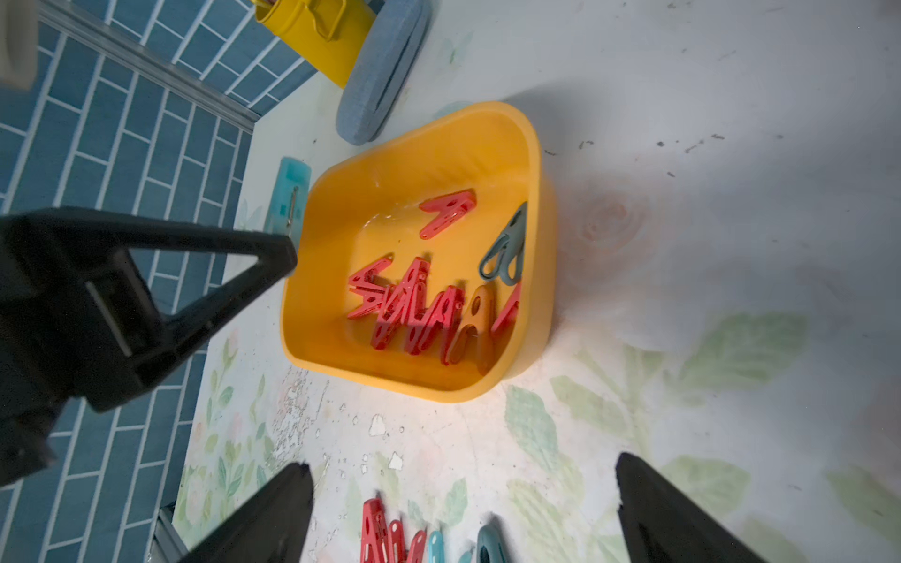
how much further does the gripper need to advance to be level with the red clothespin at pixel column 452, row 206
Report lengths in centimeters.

20.4cm

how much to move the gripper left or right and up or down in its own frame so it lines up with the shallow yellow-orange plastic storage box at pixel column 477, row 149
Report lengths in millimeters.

right: 14mm and up: 71mm

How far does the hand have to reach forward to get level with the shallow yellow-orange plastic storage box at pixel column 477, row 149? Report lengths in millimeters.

181mm

